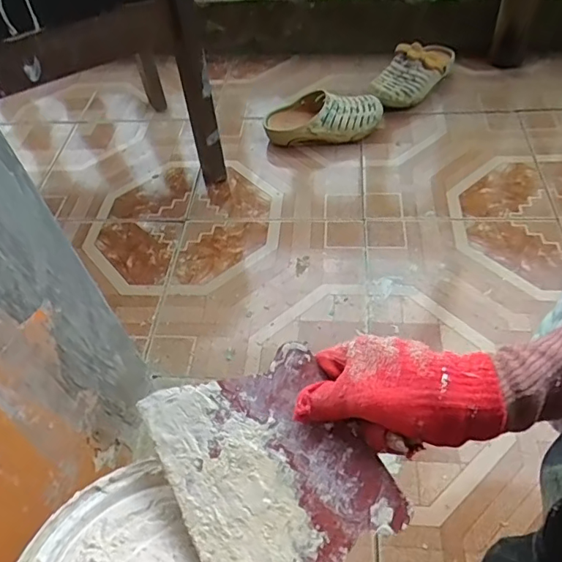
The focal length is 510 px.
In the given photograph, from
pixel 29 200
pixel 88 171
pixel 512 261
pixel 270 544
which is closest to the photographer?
pixel 270 544

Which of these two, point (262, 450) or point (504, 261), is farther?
point (504, 261)

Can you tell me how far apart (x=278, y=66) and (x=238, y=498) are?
110.8 cm

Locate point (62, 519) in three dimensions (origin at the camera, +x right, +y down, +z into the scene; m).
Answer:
(-0.141, 0.154, 0.326)

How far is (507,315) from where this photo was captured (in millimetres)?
686

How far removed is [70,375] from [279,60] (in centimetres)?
97.2

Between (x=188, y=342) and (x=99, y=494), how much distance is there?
355mm

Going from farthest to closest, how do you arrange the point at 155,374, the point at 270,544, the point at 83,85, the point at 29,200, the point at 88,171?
1. the point at 83,85
2. the point at 88,171
3. the point at 155,374
4. the point at 29,200
5. the point at 270,544

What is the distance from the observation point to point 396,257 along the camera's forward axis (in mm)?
768

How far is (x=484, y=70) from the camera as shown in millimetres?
1080

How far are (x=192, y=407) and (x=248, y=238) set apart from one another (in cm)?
49.5

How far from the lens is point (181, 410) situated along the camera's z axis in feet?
1.15

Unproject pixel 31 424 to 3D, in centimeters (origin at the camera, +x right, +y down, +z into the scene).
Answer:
(-19.5, 11.2, 39.5)

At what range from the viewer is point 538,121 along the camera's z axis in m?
0.96

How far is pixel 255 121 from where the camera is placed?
102.9cm

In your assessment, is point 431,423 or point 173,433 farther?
point 173,433

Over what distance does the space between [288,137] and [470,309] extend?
18.19 inches

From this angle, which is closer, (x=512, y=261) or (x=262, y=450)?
(x=262, y=450)

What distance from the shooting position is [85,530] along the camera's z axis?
0.33 m

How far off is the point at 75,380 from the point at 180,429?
0.17 m

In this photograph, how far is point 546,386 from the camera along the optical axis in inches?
12.49

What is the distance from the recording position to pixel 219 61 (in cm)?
120.2

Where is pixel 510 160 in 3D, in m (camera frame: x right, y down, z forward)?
(0.410, -0.215, 0.903)
